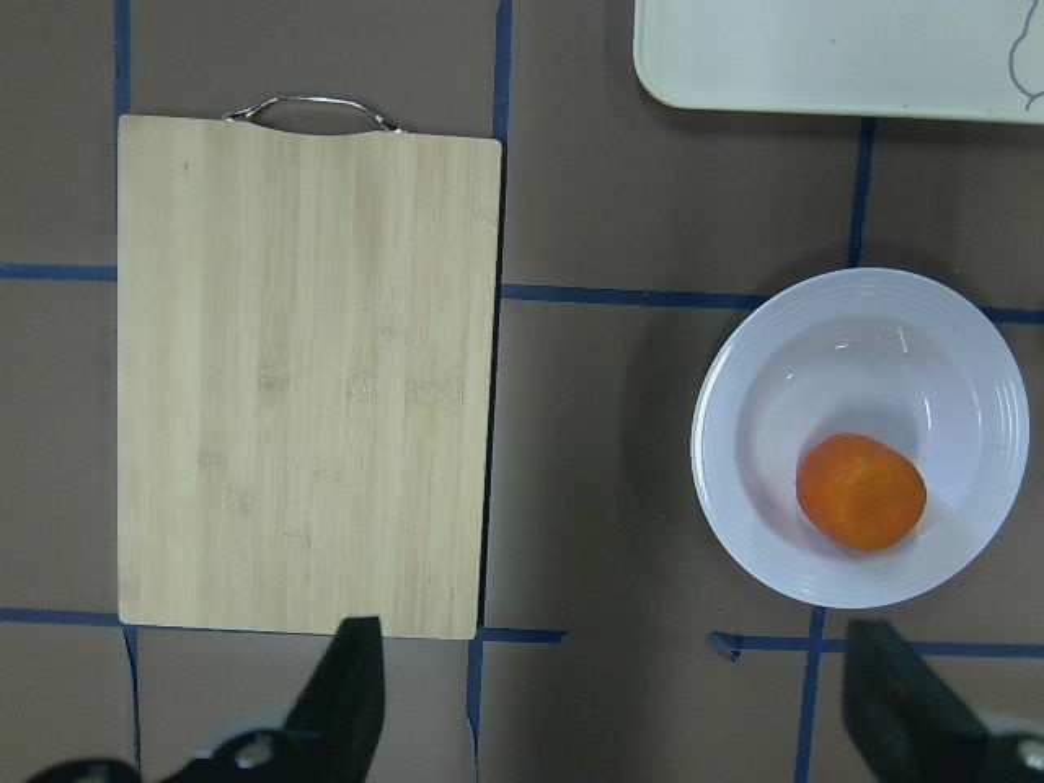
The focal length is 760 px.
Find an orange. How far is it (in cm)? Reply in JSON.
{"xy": [860, 490], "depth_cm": 45.3}
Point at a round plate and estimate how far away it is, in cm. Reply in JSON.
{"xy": [878, 354], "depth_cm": 49.9}
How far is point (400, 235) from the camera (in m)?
0.489
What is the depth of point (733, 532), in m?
0.493
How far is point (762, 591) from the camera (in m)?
0.533
